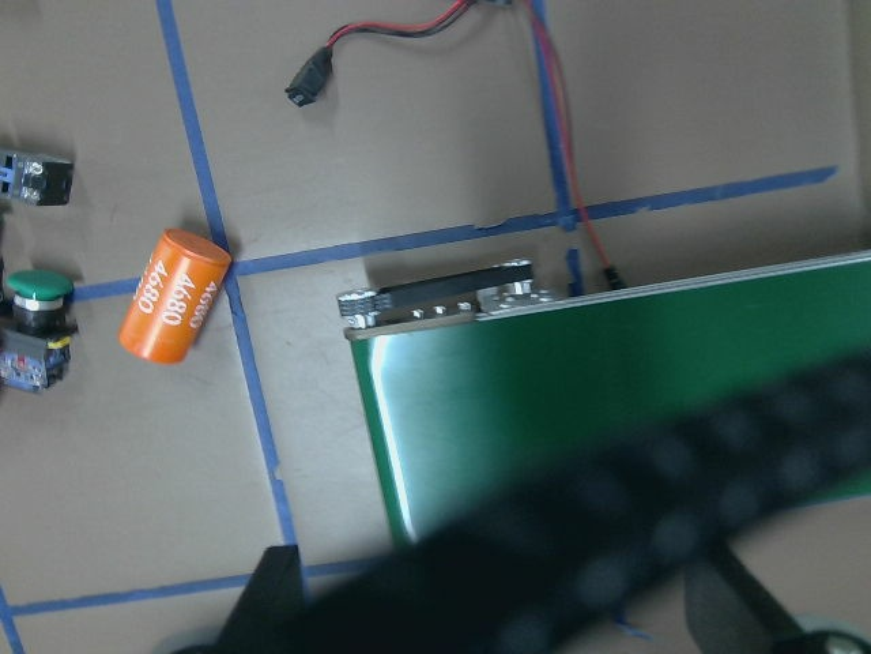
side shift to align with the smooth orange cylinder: Left by 18.2 cm.
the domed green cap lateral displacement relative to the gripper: Left by 28.7 cm.
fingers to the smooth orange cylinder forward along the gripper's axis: 25.5 cm.
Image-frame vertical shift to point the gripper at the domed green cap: Up.
